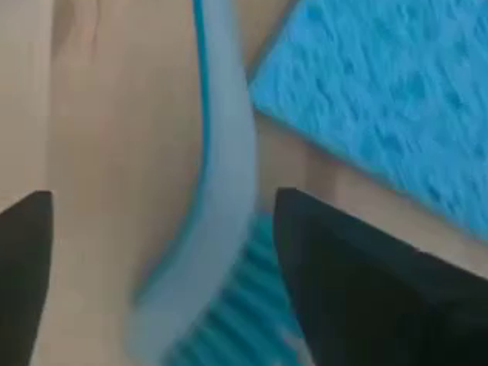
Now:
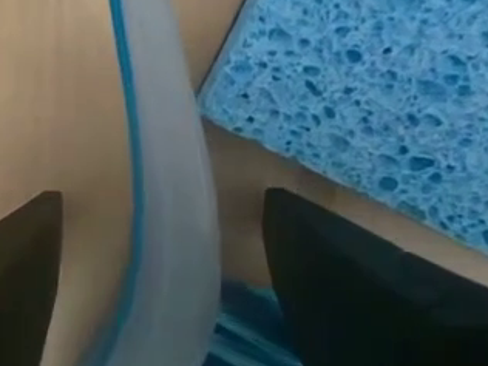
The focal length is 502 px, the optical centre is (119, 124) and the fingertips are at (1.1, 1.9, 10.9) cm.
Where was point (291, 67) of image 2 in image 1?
[306, 72]
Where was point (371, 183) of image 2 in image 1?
[355, 152]
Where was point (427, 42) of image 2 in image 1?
[397, 63]
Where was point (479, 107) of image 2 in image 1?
[430, 106]
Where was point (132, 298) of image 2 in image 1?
[184, 243]
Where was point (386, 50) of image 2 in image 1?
[370, 66]
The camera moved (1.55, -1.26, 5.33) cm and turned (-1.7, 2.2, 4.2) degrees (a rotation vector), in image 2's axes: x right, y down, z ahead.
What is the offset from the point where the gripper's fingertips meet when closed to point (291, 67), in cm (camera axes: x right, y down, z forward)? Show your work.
In image 1: (306, 72)
Lens distortion: small
Without the rotation = (306, 72) rotated by (1.7, -2.2, -4.2) degrees = (280, 45)
Disparity in y = 45 − 67 = -22 px
Pixels from centre = 45 − 124 = -79 px
Depth = (focal length × move down − pixels from centre × move ahead) ÷ disparity = (502 × (-1.26) − (-79) × 5.33) ÷ (-22) = (-632.52 − (-421.07)) ÷ (-22) = -211.45 ÷ (-22) = 9.6 cm
Right of the camera = (x − centre x) × depth ÷ focal length = (291 − 119) × 9.6 ÷ 502 = 3.3 cm
Down from the camera = (y − centre y) × depth ÷ focal length = (67 − 124) × 9.6 ÷ 502 = -1.1 cm
From the fingertips = (right, down, depth) − fingertips = (3.3, -1.1, 9.6) − (1.1, 1.9, 10.9) = (2.2, -3.0, -1.3) cm
Between the fingers? no
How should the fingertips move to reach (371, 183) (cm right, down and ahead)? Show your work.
In image 1: (355, 152)
Lens distortion: small
Without the rotation = (355, 152) rotated by (1.7, -2.2, -4.2) degrees = (333, 120)
Disparity in y = 120 − 183 = -63 px
Pixels from centre = 120 − 124 = -4 px
Depth = (focal length × move down − pixels from centre × move ahead) ÷ disparity = (502 × (-1.26) − (-4) × 5.33) ÷ (-63) = (-632.52 − (-21.32)) ÷ (-63) = -611.2 ÷ (-63) = 9.7 cm
Right of the camera = (x − centre x) × depth ÷ focal length = (371 − 119) × 9.7 ÷ 502 = 4.9 cm
Down from the camera = (y − centre y) × depth ÷ focal length = (183 − 124) × 9.7 ÷ 502 = 1.1 cm
From the fingertips = (right, down, depth) − fingertips = (4.9, 1.1, 9.7) − (1.1, 1.9, 10.9) = (3.8, -0.8, -1.2) cm
Between the fingers? maybe
